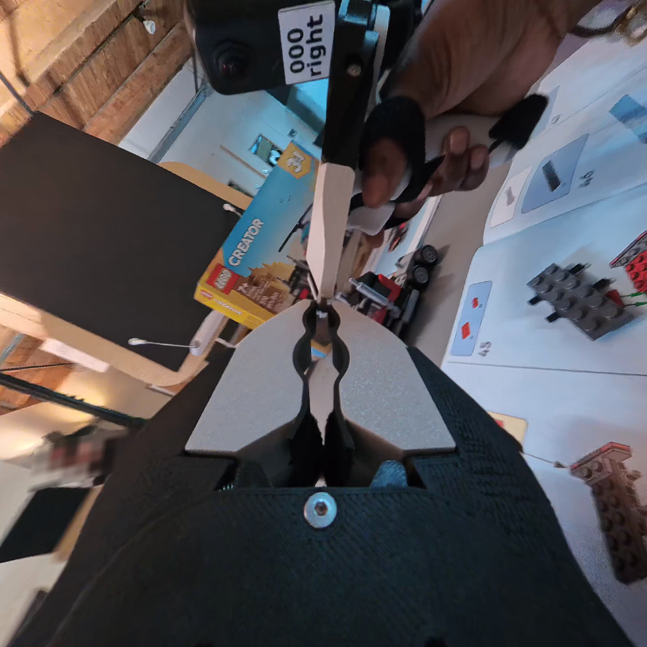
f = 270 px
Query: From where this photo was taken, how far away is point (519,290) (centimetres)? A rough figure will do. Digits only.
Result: 17
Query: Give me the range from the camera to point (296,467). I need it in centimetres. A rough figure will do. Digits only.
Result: 15
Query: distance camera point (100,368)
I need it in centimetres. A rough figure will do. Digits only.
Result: 228
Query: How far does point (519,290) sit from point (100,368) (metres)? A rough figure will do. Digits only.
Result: 2.94
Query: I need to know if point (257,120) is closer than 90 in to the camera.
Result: No
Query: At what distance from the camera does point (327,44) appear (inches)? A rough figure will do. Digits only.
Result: 6
